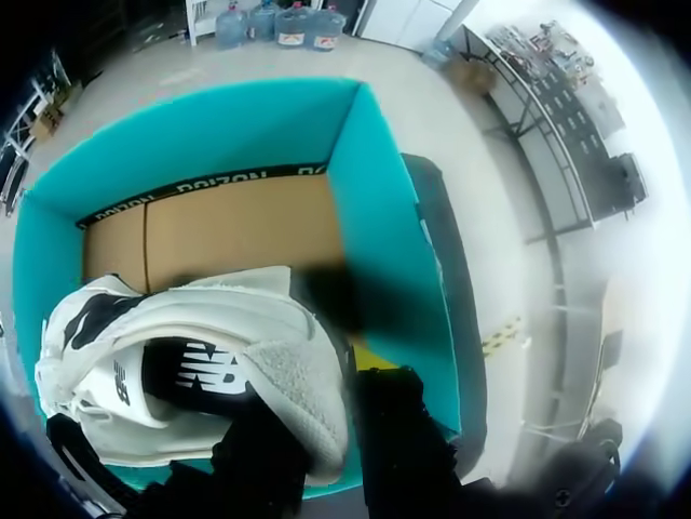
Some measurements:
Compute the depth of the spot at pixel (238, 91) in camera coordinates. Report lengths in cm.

Close to 12.0 centimeters.

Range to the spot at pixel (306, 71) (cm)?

122.8 centimeters or so.

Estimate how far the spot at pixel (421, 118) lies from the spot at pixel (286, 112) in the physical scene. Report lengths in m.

Roughly 1.713 meters in a straight line.

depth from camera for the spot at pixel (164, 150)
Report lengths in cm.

Close to 14.6 centimeters.

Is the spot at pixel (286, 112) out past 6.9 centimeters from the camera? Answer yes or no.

Yes

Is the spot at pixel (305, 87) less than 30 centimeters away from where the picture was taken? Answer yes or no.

Yes

